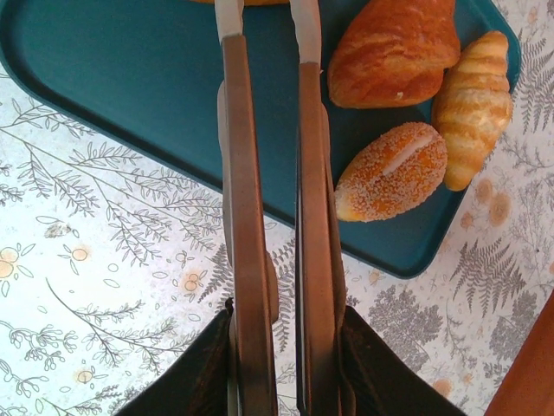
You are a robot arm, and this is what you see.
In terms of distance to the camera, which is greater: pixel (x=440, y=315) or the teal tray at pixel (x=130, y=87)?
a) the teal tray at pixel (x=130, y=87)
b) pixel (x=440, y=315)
b
